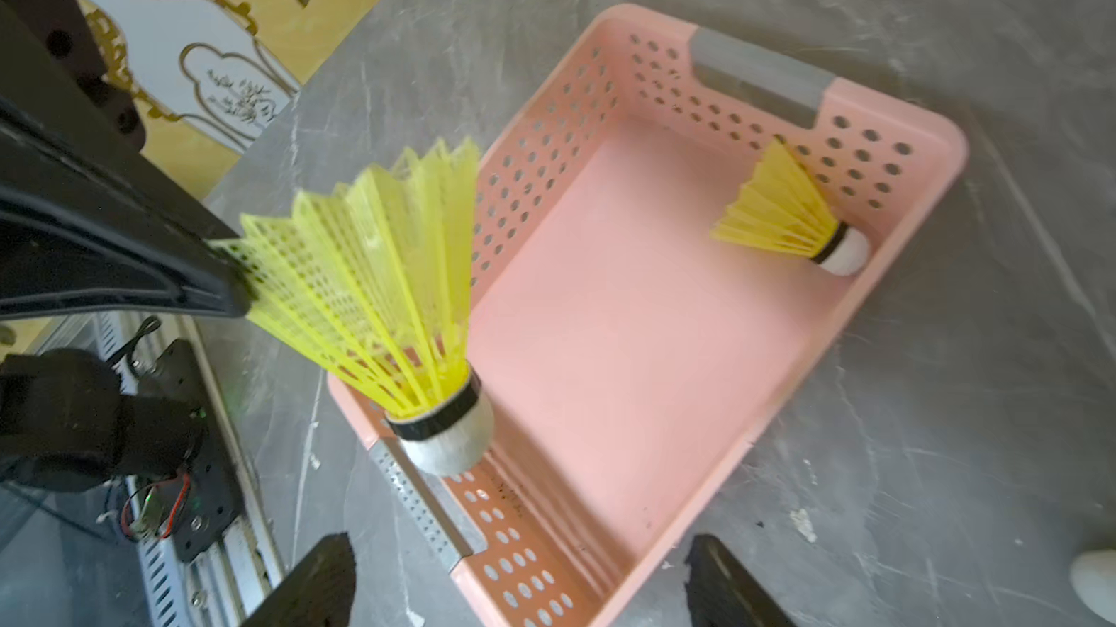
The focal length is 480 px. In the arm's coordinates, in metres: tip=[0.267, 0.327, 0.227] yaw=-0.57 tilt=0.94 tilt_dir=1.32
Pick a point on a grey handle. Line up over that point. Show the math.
Grey handle: at (761, 74)
Where the gripper would land: (655, 531)
Offset right in the image ≈ 0.090 m
Offset up in the image ≈ 0.216 m
Image right, in the arm's axes = (cos(yaw), sin(yaw)) = (cos(-0.57), sin(-0.57)) = (0.842, -0.540)
Image up, in the arm's axes = (-sin(yaw), cos(yaw)) = (0.540, 0.842)
Move = offset right · image right + offset up · image up = 0.090 · (0.842, -0.540) + 0.216 · (0.540, 0.842) = (0.192, 0.133) m
Goal = tip + move = (0.267, 0.327) + (0.192, 0.133) = (0.459, 0.460) m
Distance to move = √(0.192² + 0.133²) = 0.234 m
Already lined up (within 0.02 m)? 0.234 ≥ 0.02, so no
